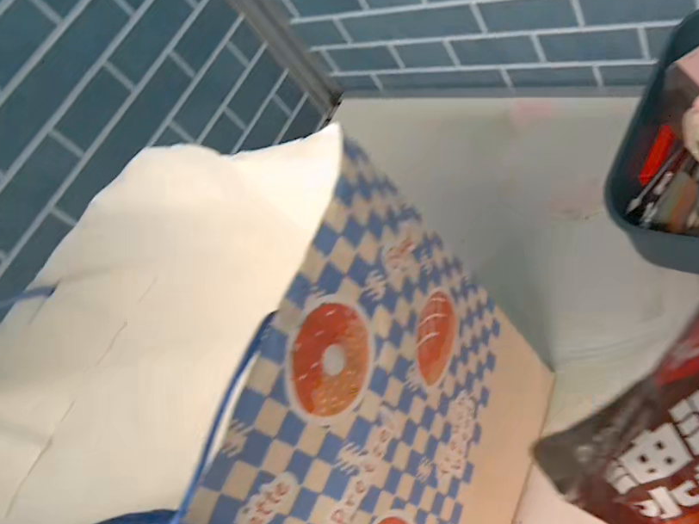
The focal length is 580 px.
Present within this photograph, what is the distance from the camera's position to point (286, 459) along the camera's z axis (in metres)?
0.239

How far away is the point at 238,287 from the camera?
0.384 m

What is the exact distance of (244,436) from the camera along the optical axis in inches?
8.82

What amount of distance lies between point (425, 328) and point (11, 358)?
0.216 m

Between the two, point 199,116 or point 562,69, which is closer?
point 562,69

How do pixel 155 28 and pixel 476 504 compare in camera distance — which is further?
pixel 155 28

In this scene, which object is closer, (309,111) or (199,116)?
(199,116)

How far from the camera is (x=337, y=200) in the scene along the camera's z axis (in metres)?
0.259

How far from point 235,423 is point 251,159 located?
140mm

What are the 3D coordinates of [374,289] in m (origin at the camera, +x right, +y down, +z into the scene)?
(0.014, 0.012, 0.275)

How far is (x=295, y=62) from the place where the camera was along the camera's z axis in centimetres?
90.9

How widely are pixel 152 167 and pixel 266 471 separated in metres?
0.184

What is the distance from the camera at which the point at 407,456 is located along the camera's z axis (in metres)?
0.296

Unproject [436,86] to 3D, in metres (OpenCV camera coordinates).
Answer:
(0.123, -0.219, 0.805)

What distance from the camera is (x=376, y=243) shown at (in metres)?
0.278

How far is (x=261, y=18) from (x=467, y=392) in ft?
2.195

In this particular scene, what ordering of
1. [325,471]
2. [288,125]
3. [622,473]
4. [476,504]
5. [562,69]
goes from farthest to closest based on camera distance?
1. [288,125]
2. [562,69]
3. [476,504]
4. [325,471]
5. [622,473]

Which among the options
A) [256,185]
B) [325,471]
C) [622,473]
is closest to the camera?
[622,473]

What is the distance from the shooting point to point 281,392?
0.773 feet

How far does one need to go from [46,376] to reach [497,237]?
0.380 metres

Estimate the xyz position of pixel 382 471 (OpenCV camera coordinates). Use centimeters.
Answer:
(1.6, 9.4, 28.0)

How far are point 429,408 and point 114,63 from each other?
0.614 m

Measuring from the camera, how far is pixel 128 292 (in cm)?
38.5
